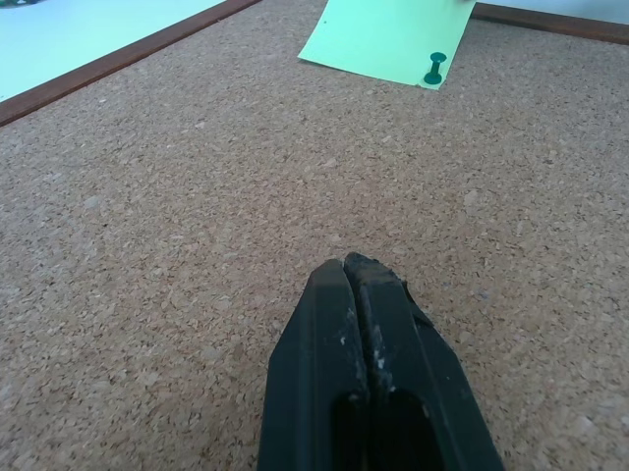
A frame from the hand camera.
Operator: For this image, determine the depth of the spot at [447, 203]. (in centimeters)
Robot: 12.2 cm
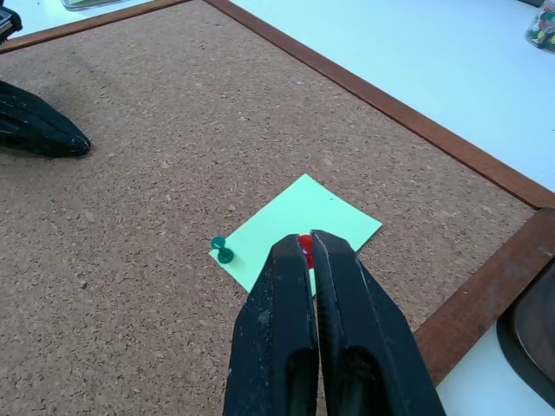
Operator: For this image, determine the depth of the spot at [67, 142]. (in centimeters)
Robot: 19.3 cm
